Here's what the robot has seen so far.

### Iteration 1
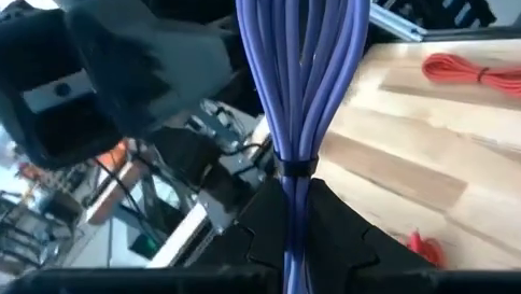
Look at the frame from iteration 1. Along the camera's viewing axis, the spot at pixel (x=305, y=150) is 3.7 inches out.
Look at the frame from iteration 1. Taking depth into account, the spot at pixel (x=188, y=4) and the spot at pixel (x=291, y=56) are 4.2 inches apart.

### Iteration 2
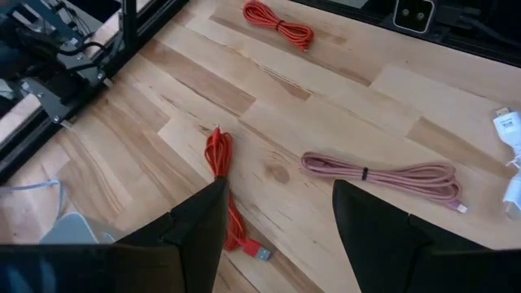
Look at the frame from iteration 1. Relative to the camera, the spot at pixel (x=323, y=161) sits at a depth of 20.7 inches.

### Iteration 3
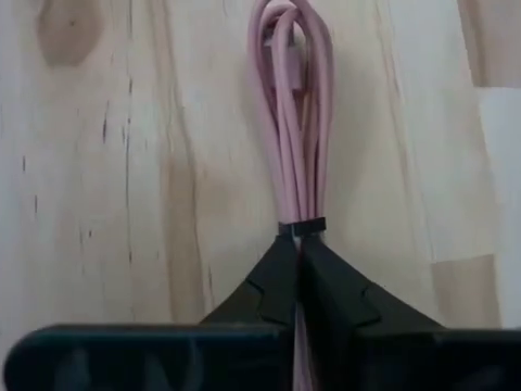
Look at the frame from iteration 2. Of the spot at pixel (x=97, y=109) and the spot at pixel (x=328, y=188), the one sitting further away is the spot at pixel (x=97, y=109).

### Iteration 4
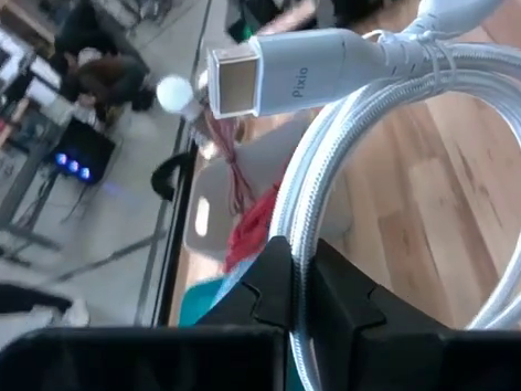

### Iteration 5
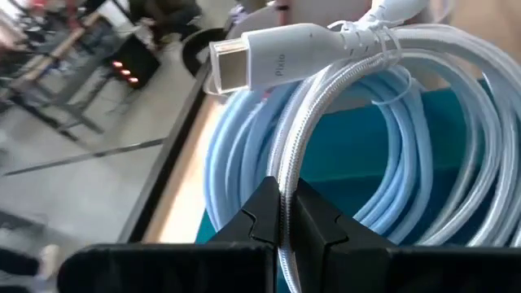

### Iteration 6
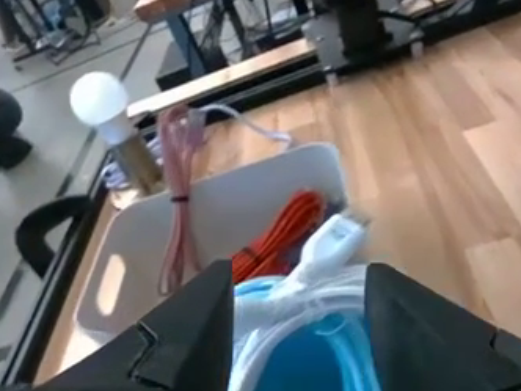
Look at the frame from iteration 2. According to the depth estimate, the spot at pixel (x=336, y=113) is 13.0 inches from the camera.
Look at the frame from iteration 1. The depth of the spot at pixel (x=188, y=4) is 6.9 inches.
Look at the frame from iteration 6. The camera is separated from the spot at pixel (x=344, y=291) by 8.7 inches.
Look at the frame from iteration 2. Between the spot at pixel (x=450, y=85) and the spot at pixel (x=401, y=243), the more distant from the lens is the spot at pixel (x=450, y=85).
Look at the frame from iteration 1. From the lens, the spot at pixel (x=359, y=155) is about 18.6 inches away.
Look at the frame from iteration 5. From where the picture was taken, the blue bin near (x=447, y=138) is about 7.0 inches away.
